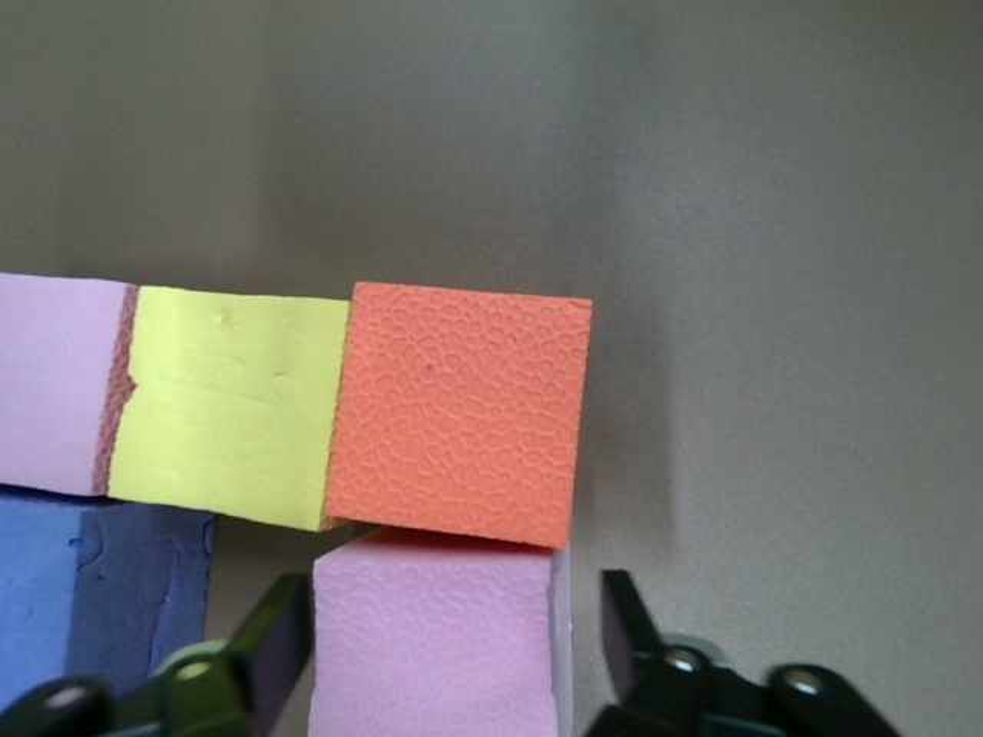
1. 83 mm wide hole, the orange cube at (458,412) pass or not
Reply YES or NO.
YES
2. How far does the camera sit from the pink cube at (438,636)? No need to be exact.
129 mm
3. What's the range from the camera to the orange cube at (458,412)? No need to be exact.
144 mm
